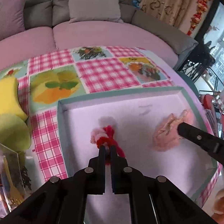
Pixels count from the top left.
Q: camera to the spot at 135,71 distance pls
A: about 28.6 cm
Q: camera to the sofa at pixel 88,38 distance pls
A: about 39.4 cm
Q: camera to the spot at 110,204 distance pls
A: about 11.4 cm
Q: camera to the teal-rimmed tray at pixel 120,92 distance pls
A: about 19.1 cm
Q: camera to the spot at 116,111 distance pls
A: about 19.5 cm
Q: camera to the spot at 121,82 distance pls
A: about 24.7 cm
